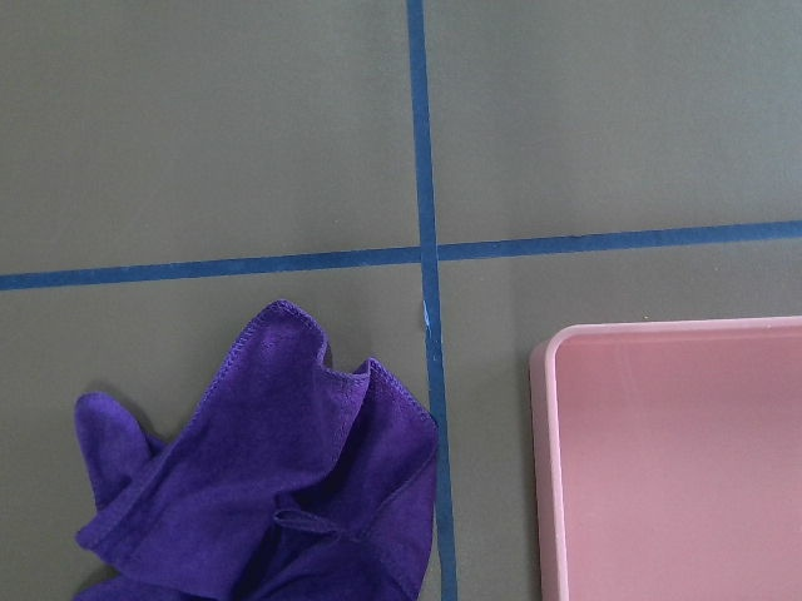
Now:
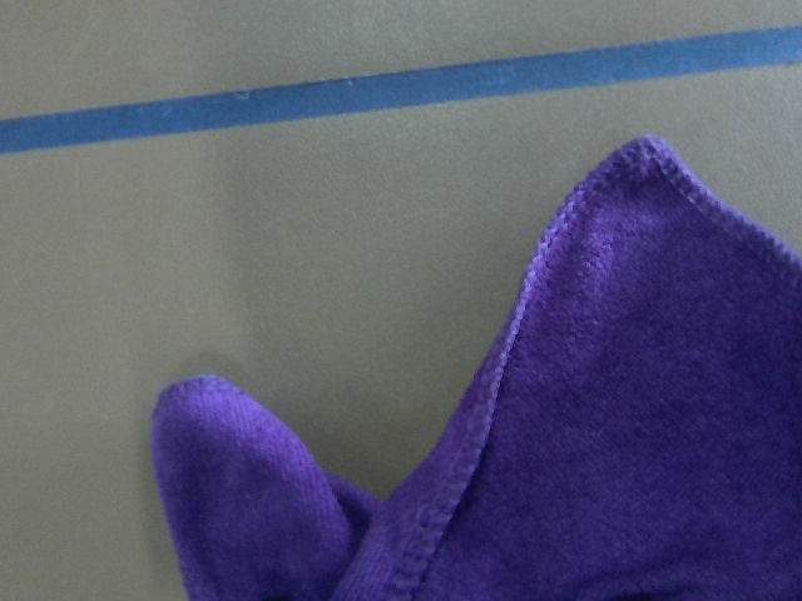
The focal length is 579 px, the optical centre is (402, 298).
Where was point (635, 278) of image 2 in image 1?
[282, 358]
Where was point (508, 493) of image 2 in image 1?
[223, 445]
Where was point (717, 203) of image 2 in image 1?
[316, 326]
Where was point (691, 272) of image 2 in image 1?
[304, 356]
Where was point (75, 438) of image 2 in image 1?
[48, 416]
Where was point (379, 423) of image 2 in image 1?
[175, 414]
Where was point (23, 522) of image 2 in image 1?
[25, 450]
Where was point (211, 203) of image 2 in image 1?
[109, 316]
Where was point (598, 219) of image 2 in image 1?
[268, 331]
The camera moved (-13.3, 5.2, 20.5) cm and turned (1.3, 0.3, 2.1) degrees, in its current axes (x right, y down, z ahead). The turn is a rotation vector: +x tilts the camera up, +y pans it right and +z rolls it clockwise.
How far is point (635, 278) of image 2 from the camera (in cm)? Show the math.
In image 1: (282, 358)
Lens distortion: small
With the camera's turn undone = (282, 358) rotated by (-1.3, -0.3, -2.1) degrees = (281, 376)
Parallax in x = 281 - 635 = -354 px
Pixels from centre = 281 - 402 = -121 px
Depth = (focal length × move right - pixels from centre × move ahead) / parallax = (579 × (-13.3) - (-121) × 20.5) / (-354) = (-7700.7 - (-2480.5)) / (-354) = -5220.2 / (-354) = 14.7 cm
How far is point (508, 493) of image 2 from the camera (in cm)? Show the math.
In image 1: (223, 445)
Lens distortion: small
With the camera's turn undone = (223, 445) rotated by (-1.3, -0.3, -2.1) degrees = (224, 466)
Parallax in x = 224 - 508 = -284 px
Pixels from centre = 224 - 402 = -178 px
Depth = (focal length × move right - pixels from centre × move ahead) / parallax = (579 × (-13.3) - (-178) × 20.5) / (-284) = (-7700.7 - (-3649)) / (-284) = -4051.7 / (-284) = 14.3 cm
